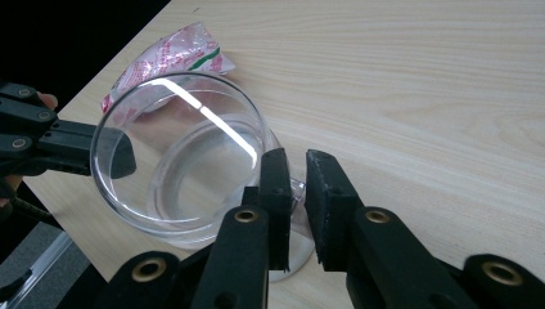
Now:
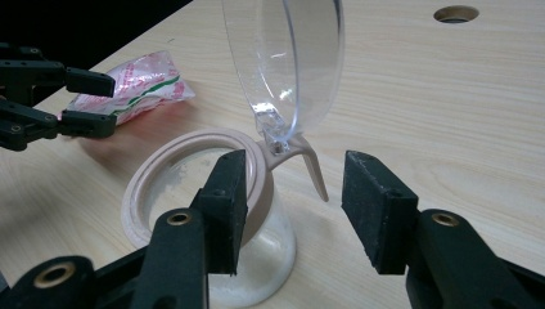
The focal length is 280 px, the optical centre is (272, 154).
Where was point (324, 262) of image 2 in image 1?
hidden
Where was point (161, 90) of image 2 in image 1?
[202, 66]
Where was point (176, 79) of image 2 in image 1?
[217, 51]
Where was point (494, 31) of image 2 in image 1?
out of view
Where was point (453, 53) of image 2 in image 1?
out of view
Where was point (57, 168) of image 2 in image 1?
hidden
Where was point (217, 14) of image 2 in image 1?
out of view
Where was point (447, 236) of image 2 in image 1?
on the gripper
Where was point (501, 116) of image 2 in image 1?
out of view
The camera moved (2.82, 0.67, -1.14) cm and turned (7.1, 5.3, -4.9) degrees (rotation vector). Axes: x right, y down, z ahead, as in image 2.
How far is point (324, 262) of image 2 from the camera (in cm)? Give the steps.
Same point in image 1: hidden, so can't triangulate
Estimated depth ≈ 19.3 cm
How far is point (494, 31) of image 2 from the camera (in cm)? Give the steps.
Same point in image 1: out of view, so can't triangulate
Estimated depth ≈ 31.6 cm
